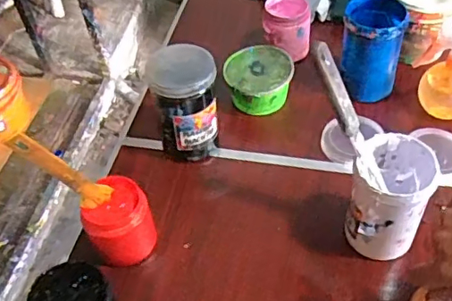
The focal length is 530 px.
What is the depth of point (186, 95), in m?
0.746
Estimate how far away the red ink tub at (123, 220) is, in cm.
68.8
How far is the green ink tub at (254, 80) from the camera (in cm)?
88.8
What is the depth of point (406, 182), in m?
0.624
